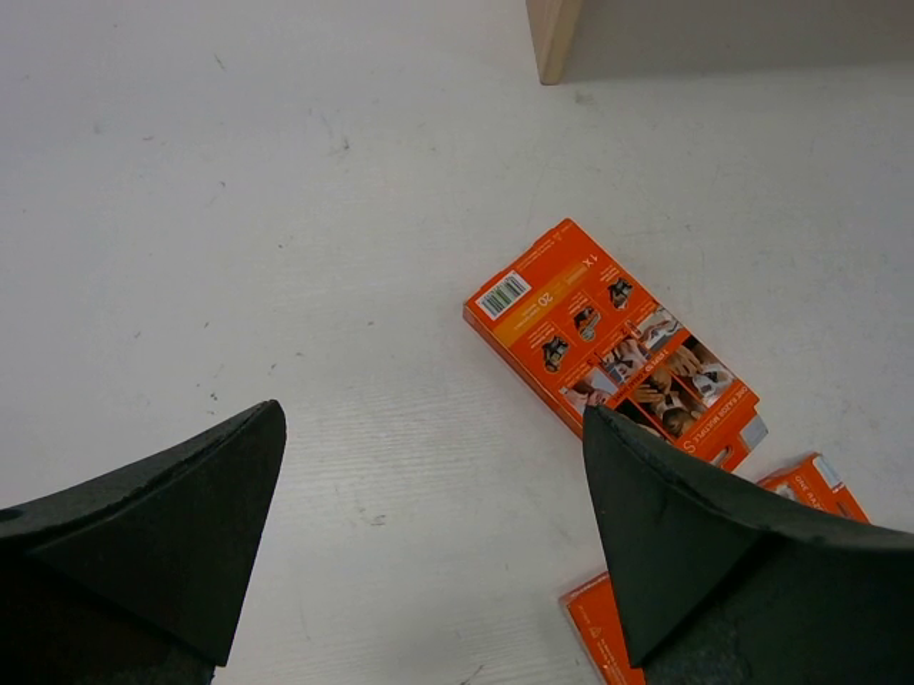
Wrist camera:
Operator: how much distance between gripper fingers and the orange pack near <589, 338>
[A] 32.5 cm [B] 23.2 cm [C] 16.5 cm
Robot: [B] 23.2 cm
